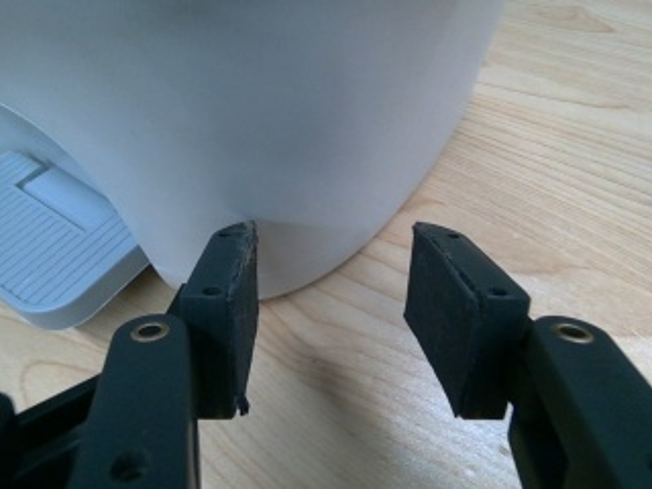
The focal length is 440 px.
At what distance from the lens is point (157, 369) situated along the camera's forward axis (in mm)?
59

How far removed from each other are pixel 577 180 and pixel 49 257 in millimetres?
189

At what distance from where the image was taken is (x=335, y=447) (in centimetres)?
12.3

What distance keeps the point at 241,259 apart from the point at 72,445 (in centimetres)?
4.0

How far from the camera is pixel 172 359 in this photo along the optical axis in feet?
0.20

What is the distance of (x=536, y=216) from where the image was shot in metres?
0.17

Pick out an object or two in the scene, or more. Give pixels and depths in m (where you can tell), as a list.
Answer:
- bin [225,113]
- pedal [21,239]: 0.127 m

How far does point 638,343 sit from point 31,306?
0.582 feet

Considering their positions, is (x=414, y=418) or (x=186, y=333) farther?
(x=414, y=418)

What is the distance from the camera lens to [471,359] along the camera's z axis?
7.5 centimetres

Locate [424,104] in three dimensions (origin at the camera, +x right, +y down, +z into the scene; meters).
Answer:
(0.030, -0.043, 0.137)

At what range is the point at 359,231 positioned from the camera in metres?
0.15

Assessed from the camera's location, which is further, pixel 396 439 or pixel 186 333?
pixel 396 439

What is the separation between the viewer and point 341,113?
0.11 metres

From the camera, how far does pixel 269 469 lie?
119mm

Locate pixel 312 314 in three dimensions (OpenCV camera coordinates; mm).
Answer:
(-5, 23, 145)

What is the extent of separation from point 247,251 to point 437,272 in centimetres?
3.7

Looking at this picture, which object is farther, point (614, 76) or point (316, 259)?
point (614, 76)
